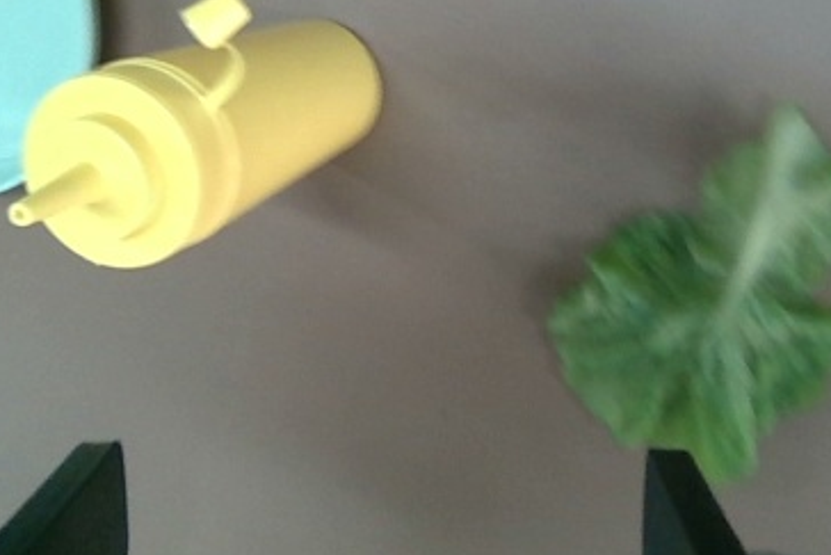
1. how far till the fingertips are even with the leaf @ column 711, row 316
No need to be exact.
Close to 20 cm.
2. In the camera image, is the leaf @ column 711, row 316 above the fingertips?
Yes.
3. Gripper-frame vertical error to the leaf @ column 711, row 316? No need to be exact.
Move 4 cm down.
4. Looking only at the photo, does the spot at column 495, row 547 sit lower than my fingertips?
Yes.
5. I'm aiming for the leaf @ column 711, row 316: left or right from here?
Confirmed: right.
